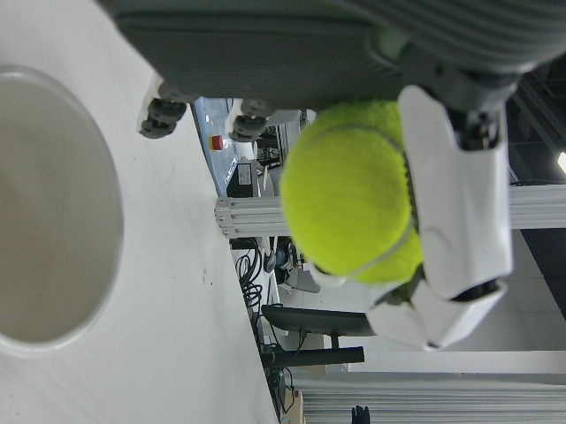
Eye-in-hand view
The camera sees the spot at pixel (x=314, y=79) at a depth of 9.3 centimetres.
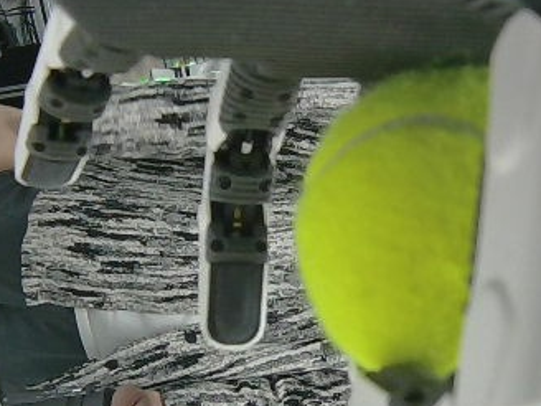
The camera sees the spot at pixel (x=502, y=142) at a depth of 7.7 centimetres.
